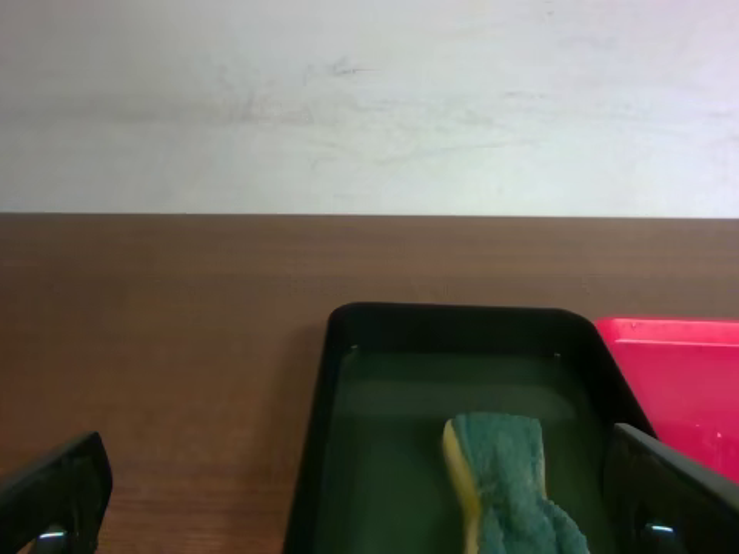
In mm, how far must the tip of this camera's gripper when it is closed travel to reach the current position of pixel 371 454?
216

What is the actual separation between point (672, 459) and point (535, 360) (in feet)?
1.01

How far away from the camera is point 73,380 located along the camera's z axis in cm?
35.8

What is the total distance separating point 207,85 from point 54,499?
565 mm

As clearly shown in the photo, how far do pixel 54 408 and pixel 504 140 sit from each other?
1.692 feet

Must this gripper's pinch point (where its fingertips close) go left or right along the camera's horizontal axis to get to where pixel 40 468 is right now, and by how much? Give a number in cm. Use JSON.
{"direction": "left", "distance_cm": 4.7}

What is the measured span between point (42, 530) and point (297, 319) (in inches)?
13.87

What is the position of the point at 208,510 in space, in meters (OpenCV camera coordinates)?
(-0.088, 0.127, 0.269)

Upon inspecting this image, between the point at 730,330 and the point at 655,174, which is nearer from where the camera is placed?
the point at 730,330

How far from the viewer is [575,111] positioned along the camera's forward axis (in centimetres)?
57.1

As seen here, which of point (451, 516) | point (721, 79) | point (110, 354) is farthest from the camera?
point (721, 79)

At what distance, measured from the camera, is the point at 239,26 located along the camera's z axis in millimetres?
533

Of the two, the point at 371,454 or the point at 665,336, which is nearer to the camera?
the point at 371,454

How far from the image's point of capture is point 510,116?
1.888ft

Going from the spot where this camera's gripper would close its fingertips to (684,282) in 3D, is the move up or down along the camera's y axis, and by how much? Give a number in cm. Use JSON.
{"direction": "up", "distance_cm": 2.9}

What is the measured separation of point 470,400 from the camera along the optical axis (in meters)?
0.34

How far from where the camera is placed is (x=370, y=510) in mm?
267

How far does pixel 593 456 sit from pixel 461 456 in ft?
0.29

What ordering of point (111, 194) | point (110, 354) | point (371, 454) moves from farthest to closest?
point (111, 194), point (110, 354), point (371, 454)

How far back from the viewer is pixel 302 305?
44.7 cm

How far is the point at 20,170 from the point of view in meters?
0.62

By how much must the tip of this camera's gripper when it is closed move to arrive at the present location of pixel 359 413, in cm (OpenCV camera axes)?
(-0.4, 5.6, 23.4)

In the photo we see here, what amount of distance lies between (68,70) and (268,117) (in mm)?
232

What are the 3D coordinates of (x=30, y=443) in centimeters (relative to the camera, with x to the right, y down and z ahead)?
(-21.4, 10.5, 30.7)

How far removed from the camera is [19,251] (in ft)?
1.77

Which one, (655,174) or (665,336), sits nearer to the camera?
(665,336)

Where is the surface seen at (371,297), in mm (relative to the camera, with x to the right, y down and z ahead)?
(2, 19, 459)
